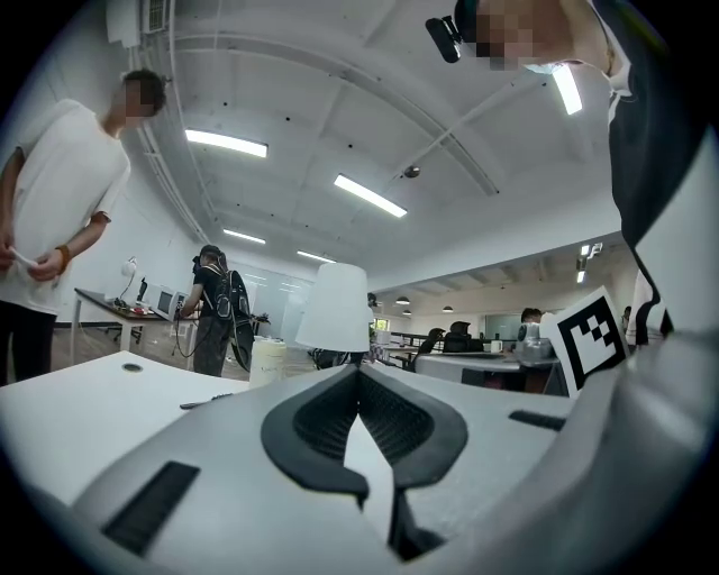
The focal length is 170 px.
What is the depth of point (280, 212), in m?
4.08
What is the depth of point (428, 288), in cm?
541.6
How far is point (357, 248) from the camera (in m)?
5.64
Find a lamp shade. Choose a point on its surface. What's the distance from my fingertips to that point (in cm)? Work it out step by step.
Where the fingertips would meet: at (371, 363), depth ≈ 11.0 cm
Lamp shade: at (334, 308), depth ≈ 31.3 cm
Ahead = object depth − fingertip depth = 31.3 − 11.0 = 20.3 cm
Right of the fingertips ≈ -5.5 cm
Down from the fingertips ≈ -1.1 cm
Straight-line distance = √(ahead² + right² + down²) = √(20.3² + (-5.5)² + (-1.1)²) = 21.1 cm
